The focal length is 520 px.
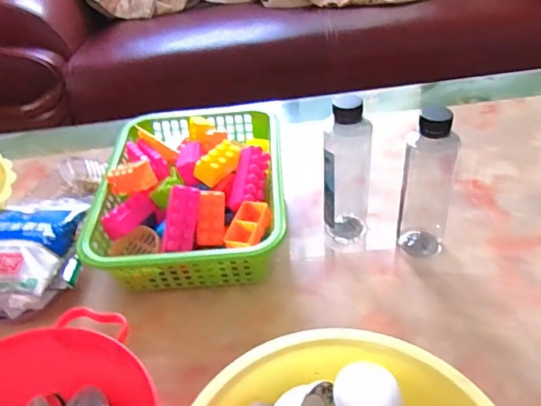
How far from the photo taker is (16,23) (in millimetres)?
1331

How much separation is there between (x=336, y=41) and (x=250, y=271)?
0.930 m

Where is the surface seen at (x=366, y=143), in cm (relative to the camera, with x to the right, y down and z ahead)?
(10.4, -6.5, 56.5)

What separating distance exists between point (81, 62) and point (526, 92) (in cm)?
101.8

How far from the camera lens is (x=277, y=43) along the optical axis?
51.74 inches

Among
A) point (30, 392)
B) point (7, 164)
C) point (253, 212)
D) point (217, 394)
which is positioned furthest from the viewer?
point (7, 164)

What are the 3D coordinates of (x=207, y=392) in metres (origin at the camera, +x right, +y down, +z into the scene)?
(-0.050, 0.151, 0.413)

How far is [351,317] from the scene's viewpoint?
53.7 cm

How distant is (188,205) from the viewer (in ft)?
1.838

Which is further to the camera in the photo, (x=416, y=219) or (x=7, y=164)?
(x=7, y=164)

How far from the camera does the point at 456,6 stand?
140.5 cm

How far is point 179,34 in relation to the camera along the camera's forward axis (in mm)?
1390

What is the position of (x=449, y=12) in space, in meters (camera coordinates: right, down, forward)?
(0.482, -0.515, 1.400)

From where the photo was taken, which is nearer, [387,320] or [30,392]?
[30,392]

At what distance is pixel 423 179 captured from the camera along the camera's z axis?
63.4 cm

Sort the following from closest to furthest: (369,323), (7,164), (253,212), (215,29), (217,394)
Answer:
1. (217,394)
2. (369,323)
3. (253,212)
4. (7,164)
5. (215,29)

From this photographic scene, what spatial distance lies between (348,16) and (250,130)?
744mm

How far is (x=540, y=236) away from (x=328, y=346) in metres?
0.321

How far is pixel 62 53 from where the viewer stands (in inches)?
52.93

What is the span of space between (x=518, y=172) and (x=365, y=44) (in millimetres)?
763

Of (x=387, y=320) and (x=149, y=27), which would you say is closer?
(x=387, y=320)

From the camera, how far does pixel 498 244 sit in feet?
1.972

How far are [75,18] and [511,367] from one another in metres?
1.395
